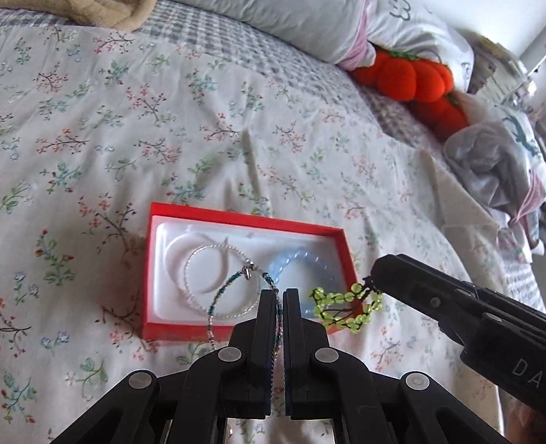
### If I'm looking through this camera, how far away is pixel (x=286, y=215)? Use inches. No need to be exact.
Its depth is about 13 in.

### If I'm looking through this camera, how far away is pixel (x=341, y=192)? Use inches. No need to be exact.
Its depth is about 16 in.

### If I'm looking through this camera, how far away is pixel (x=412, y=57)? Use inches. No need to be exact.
Its depth is about 27 in.

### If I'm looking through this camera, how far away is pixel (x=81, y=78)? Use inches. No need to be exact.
Its depth is about 12 in.

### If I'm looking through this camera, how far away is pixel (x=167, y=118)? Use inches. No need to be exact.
Its depth is about 14 in.

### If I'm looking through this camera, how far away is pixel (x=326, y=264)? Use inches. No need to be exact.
Its depth is about 10 in.

